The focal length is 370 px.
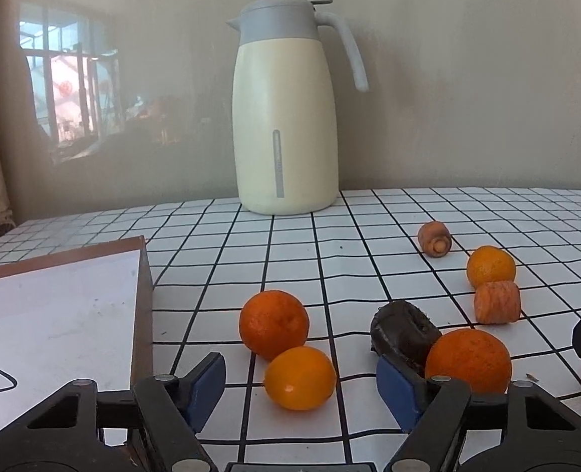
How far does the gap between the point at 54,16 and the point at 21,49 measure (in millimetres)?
92

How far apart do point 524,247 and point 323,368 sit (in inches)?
11.17

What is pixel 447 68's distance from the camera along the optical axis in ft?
1.70

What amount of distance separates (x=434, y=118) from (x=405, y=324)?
1.517 ft

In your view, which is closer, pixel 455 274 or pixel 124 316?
pixel 124 316

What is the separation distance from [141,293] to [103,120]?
0.47m

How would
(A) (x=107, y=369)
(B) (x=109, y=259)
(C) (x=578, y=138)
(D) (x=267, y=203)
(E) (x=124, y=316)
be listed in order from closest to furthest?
1. (A) (x=107, y=369)
2. (E) (x=124, y=316)
3. (B) (x=109, y=259)
4. (D) (x=267, y=203)
5. (C) (x=578, y=138)

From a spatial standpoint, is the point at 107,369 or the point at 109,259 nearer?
the point at 107,369

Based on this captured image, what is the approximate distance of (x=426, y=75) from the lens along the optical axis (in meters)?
0.52

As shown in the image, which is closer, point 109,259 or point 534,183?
point 109,259

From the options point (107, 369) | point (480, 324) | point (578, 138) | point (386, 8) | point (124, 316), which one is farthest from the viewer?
point (578, 138)

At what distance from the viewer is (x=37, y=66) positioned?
515mm

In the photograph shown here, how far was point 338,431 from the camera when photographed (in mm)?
154

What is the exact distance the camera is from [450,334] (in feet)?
0.53

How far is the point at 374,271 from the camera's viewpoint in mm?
307

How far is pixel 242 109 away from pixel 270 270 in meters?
0.22

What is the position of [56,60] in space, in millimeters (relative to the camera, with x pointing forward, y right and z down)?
(514, -410, -318)

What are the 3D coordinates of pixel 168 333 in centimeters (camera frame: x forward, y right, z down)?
(23.8, -8.3, 6.5)

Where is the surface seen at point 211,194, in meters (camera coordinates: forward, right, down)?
(0.594, -0.127, -0.067)

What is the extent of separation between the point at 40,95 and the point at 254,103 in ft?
1.44

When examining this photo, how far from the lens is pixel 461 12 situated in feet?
1.58

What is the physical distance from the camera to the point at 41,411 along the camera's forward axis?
0.07 meters

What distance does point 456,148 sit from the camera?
1.829ft
